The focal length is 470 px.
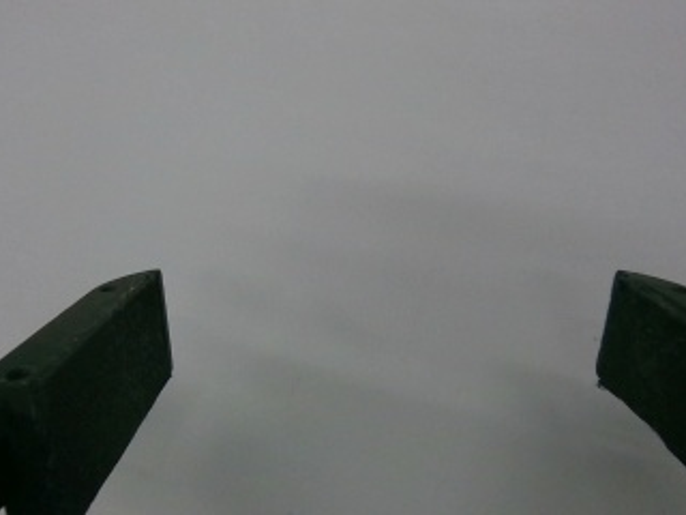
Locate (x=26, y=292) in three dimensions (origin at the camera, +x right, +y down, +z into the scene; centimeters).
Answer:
(-9.0, 1.0, 13.1)

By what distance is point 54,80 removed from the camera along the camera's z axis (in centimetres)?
19.7

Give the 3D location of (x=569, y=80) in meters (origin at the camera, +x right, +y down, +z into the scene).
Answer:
(0.088, -0.069, 0.181)

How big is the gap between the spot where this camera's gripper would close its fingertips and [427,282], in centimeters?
2.1

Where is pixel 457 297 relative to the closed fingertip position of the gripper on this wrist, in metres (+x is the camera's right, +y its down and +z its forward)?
(0.022, 0.004, 0.012)

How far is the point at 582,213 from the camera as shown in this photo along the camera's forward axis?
14.0 cm

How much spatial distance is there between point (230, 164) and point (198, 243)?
3.5cm

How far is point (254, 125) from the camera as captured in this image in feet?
0.56

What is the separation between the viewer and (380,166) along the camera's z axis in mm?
156

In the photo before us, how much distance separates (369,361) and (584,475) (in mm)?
51

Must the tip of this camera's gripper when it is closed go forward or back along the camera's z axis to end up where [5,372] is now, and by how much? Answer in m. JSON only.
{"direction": "back", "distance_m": 0.057}

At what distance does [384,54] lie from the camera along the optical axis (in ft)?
0.65

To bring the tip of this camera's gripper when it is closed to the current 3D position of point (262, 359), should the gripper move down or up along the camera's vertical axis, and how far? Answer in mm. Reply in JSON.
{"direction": "down", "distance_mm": 19}

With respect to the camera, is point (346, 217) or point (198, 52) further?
point (198, 52)

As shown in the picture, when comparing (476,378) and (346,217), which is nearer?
(476,378)

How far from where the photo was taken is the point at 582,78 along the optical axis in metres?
0.18

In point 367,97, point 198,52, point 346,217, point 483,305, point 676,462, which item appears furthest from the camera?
point 198,52

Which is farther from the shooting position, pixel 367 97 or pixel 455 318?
pixel 367 97

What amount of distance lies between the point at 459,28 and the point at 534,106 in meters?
0.06

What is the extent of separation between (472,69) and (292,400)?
0.491 feet

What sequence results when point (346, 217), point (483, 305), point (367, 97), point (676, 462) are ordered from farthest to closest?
1. point (367, 97)
2. point (346, 217)
3. point (483, 305)
4. point (676, 462)

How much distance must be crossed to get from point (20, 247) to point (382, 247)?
110 millimetres

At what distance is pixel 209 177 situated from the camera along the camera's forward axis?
0.514 ft

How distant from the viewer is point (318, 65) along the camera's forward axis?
19.5 cm

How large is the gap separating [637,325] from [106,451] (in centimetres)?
8.7

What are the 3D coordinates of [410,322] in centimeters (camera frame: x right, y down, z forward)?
(1.7, 1.7, 12.0)

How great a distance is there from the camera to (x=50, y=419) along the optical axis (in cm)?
5.6
